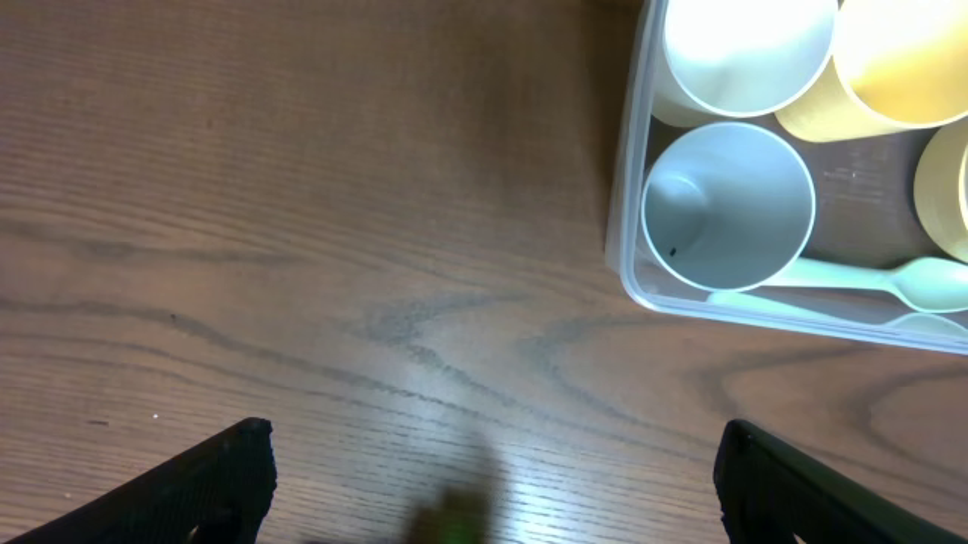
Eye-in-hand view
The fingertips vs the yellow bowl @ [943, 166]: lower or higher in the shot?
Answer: Lower.
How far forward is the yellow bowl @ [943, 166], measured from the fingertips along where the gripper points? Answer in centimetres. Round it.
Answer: 20cm.
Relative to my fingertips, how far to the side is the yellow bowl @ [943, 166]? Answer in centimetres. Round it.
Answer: 25cm right.
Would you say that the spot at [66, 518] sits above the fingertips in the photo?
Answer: No.
